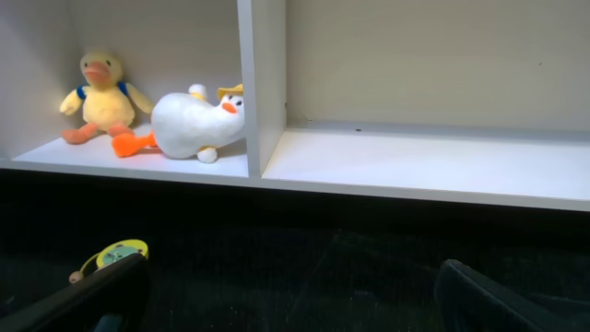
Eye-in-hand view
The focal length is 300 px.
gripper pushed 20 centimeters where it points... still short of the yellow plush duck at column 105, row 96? Yes
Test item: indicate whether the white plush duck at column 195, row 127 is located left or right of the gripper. Left
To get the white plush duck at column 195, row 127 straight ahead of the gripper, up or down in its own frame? Down
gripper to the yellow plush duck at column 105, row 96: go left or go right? Left
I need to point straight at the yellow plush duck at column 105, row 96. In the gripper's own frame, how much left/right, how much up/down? Left 26.7 centimeters, down 3.5 centimeters
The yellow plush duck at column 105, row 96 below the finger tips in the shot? No
